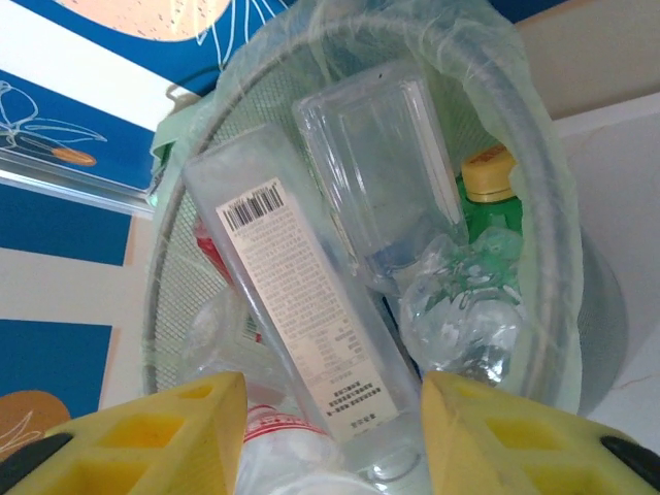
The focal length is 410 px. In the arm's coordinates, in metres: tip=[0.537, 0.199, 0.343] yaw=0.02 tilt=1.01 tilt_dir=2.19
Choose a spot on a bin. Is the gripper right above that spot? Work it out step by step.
Bin: at (549, 217)
Going straight down, the gripper lands at: (602, 381)
Gap right in the image: about 0.041 m, ignoring height (the point only appears left of the landing spot because of the viewpoint)
Gap up in the image: about 0.046 m
Image right, in the arm's axes = (cos(yaw), sin(yaw)) = (cos(0.02), sin(0.02)) = (1.000, 0.020)
Image up, in the arm's axes = (-sin(yaw), cos(yaw)) = (-0.020, 1.000)
Move = gap right * image right + gap up * image up = 0.041 * (1.000, 0.020) + 0.046 * (-0.020, 1.000) = (0.040, 0.047) m
Goal = tip + move = (0.537, 0.199) + (0.040, 0.047) = (0.577, 0.246) m
Length of the move = sqrt(0.040^2 + 0.047^2) = 0.062 m
Lined up (within 0.02 m)? 0.062 >= 0.02, so no
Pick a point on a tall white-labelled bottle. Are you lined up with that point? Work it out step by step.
Tall white-labelled bottle: at (299, 299)
Going straight down, the gripper lands at: (602, 381)
Gap right in the image: about -0.068 m
Gap up in the image: about 0.037 m
Image right, in the arm's axes = (cos(yaw), sin(yaw)) = (cos(0.02), sin(0.02)) = (1.000, 0.020)
Image up, in the arm's axes = (-sin(yaw), cos(yaw)) = (-0.020, 1.000)
Move = gap right * image right + gap up * image up = -0.068 * (1.000, 0.020) + 0.037 * (-0.020, 1.000) = (-0.069, 0.036) m
Goal = tip + move = (0.537, 0.199) + (-0.069, 0.036) = (0.468, 0.235) m
Length of the move = sqrt((-0.069)^2 + 0.036^2) = 0.078 m
Lined up (within 0.02 m)? 0.078 >= 0.02, so no
